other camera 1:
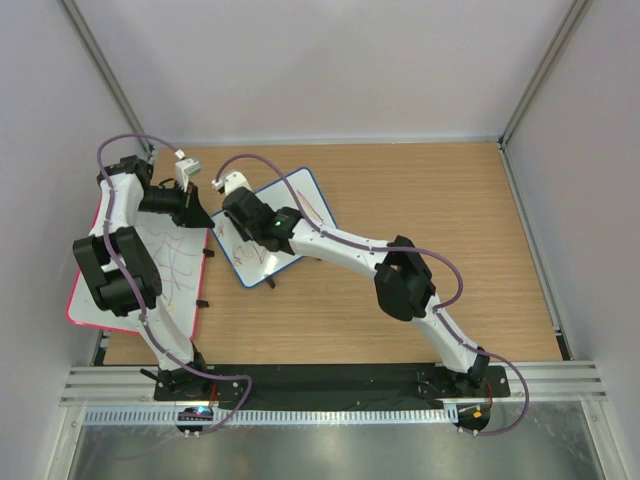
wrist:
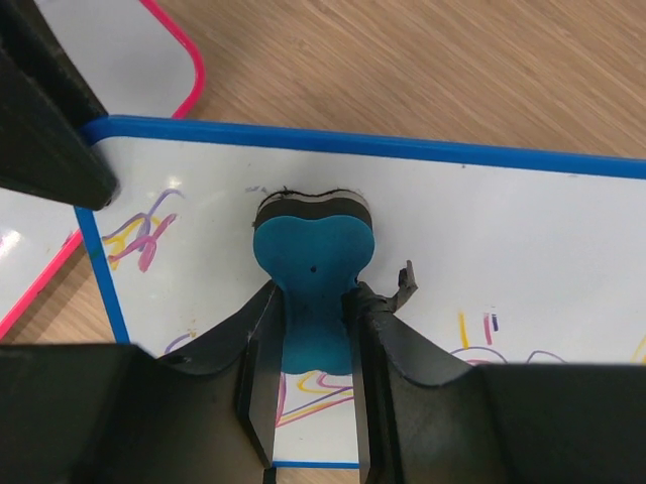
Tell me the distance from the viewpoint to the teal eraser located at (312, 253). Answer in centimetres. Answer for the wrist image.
12.4

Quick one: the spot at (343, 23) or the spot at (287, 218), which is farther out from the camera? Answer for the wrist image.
spot at (343, 23)

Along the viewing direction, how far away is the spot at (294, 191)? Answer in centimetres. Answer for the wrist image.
12.8

